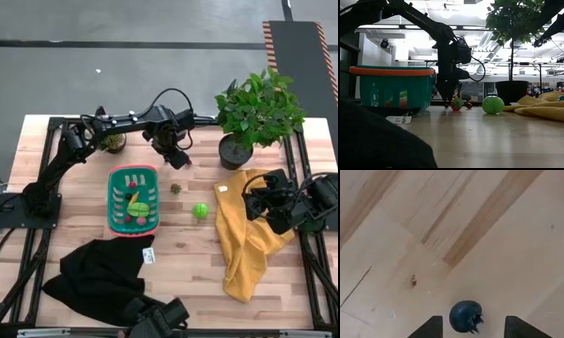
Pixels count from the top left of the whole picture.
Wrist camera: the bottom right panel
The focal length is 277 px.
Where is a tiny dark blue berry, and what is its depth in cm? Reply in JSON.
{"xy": [466, 316], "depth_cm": 12.3}
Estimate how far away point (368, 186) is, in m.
0.11
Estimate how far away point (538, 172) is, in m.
0.12
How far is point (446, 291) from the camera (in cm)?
13.0
